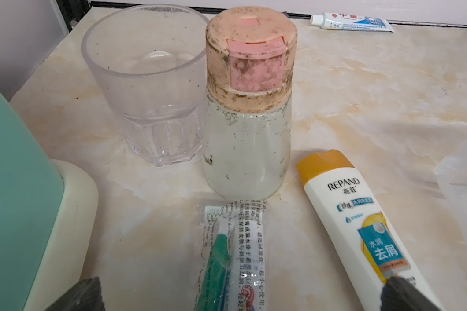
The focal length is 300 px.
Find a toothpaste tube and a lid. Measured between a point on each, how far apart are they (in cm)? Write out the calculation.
Toothpaste tube: pixel (329, 21), depth ~ 37.5 cm
Lid: pixel (318, 162), depth ~ 21.2 cm
Difference in the image plane ~ 16.2 cm
Depth difference = 37.5 - 21.2 = 16.3 cm
Straight-line distance = sqrt(difference in the image plane**2 + depth difference**2) = sqrt(16.2**2 + 16.3**2) = 23.0 cm
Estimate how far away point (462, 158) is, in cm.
24.8
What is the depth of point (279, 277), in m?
0.182
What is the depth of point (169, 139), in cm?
20.8
